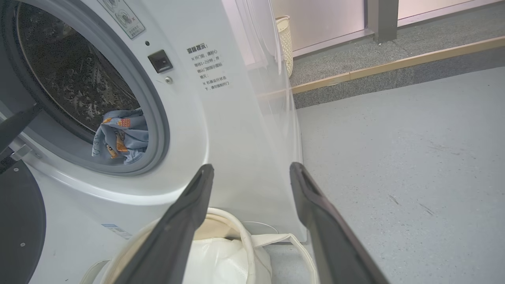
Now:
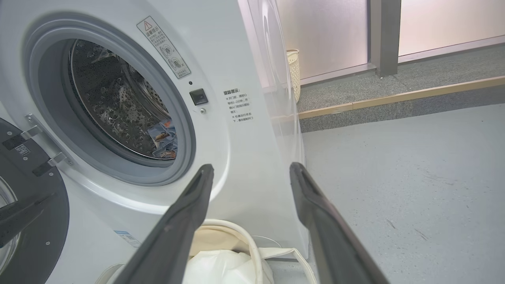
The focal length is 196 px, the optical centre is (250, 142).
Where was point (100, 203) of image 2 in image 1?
[79, 197]
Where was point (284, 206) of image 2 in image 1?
[277, 188]
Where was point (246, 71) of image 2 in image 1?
[213, 18]
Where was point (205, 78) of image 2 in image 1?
[163, 35]
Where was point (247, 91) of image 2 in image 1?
[217, 48]
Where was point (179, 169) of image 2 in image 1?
[155, 153]
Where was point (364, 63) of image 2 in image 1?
[361, 29]
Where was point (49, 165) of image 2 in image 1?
[13, 160]
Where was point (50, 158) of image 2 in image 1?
[13, 152]
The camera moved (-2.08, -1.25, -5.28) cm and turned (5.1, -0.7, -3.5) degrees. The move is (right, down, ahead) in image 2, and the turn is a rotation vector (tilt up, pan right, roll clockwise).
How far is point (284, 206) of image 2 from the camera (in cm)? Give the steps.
In image 1: (277, 188)
Lens distortion: small
With the camera's turn undone = (277, 188) rotated by (-5.1, 0.7, 3.5) degrees = (277, 209)
Disparity in x = 277 - 284 = -7 px, too small to triangulate
Estimated depth ≈ 37.4 cm
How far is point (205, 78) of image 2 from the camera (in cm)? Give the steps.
In image 1: (163, 35)
Lens distortion: small
With the camera's turn undone = (163, 35) rotated by (-5.1, 0.7, 3.5) degrees = (175, 52)
Disparity in x = 175 - 205 = -30 px
Pixels from centre = 175 - 250 = -75 px
Depth = (focal length · move right - pixels from centre · move ahead) / disparity = (196 · (-2.08) - (-75) · (-5.28)) / (-30) = (-407.68 - 396) / (-30) = -803.68 / (-30) = 26.8 cm
